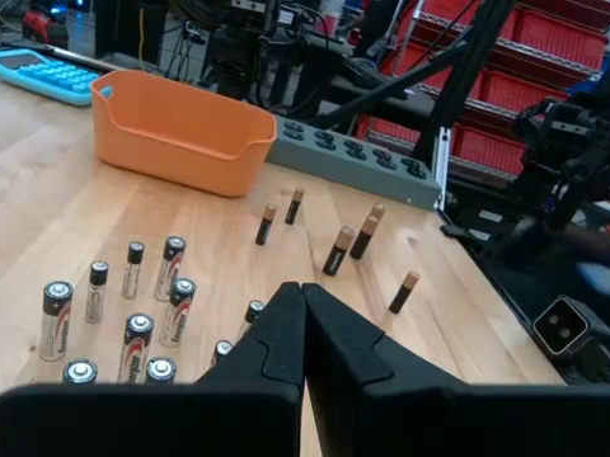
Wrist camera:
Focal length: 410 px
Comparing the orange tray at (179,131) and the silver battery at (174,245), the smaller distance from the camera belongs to the silver battery.
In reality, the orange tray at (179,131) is 18 centimetres wide.
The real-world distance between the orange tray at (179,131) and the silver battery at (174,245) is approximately 31 centimetres.
